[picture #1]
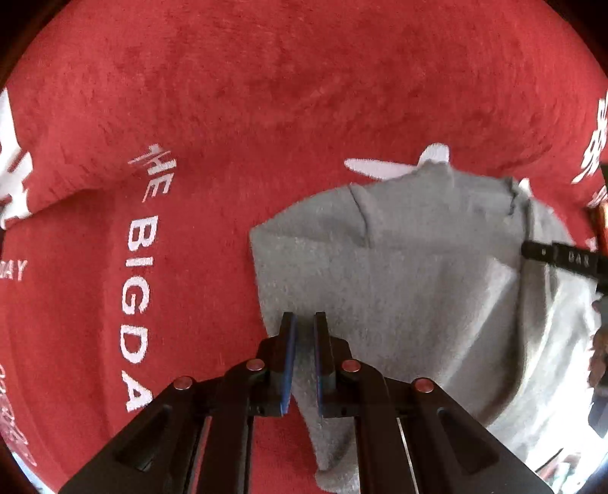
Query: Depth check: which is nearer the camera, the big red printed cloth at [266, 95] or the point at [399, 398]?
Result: Should be the point at [399, 398].
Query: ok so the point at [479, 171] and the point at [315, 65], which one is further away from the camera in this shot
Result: I'd go with the point at [479, 171].
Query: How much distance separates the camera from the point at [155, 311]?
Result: 135 millimetres or so.
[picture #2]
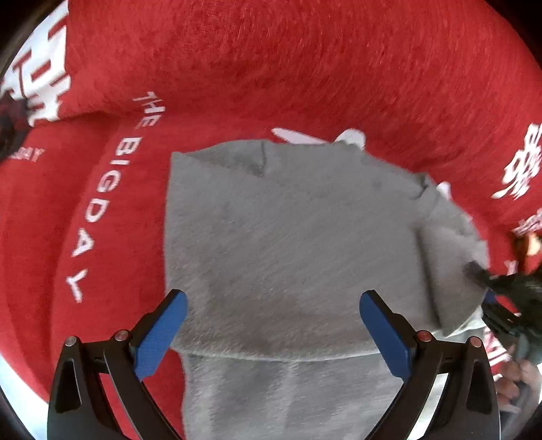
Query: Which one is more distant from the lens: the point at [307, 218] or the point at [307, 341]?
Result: The point at [307, 218], by depth.
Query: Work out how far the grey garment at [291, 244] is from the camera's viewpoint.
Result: That's 161 millimetres.
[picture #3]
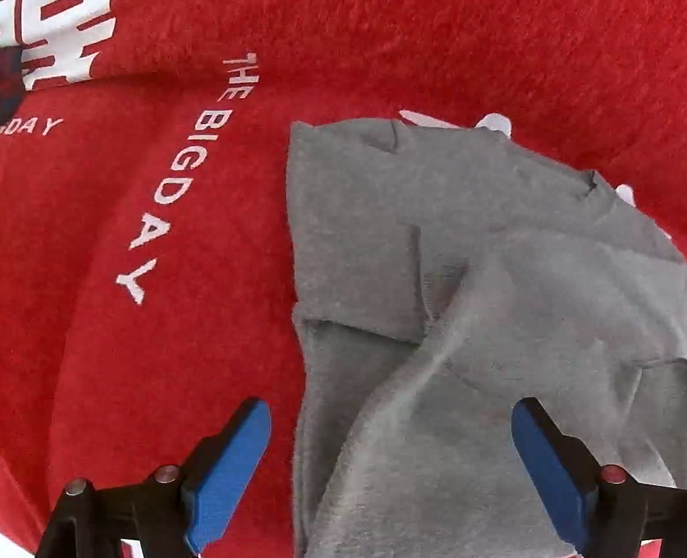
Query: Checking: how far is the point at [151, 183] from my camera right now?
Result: Estimated at 263 millimetres.
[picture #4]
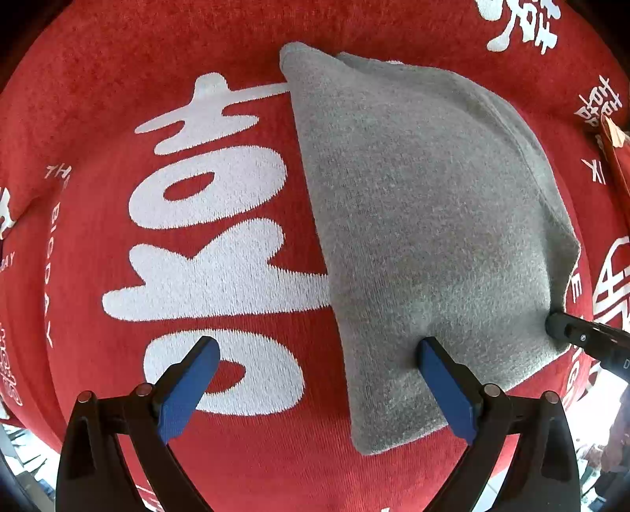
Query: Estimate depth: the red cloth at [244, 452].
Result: That's 137 millimetres.
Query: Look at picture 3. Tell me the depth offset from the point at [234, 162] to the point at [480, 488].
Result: -102 millimetres.
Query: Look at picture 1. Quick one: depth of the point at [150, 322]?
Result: That's 133 millimetres.
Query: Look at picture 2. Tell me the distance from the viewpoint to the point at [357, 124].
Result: The point at [357, 124] sits about 213 millimetres away.
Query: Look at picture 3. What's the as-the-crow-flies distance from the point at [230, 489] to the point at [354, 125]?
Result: About 273 millimetres.
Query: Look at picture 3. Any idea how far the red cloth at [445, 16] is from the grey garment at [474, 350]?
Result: About 255 millimetres apart.
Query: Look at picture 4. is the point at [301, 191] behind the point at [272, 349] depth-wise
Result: Yep
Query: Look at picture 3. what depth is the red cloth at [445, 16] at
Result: I'd estimate 217 millimetres.
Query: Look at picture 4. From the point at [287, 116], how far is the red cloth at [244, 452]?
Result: My estimate is 276 millimetres.
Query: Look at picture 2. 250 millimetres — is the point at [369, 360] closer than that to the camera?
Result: Yep
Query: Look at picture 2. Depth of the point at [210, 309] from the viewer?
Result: 130 millimetres, roughly.
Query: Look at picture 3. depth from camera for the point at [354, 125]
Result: Maybe 277 millimetres.
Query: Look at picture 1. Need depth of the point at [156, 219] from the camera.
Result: It's 159 millimetres away.
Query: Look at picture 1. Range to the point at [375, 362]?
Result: Estimated at 116 millimetres.
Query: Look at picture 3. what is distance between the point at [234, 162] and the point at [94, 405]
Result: That's roughly 210 millimetres.
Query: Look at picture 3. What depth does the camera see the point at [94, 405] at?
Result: 186 millimetres from the camera.
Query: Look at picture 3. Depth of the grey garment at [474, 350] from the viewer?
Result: About 204 millimetres.
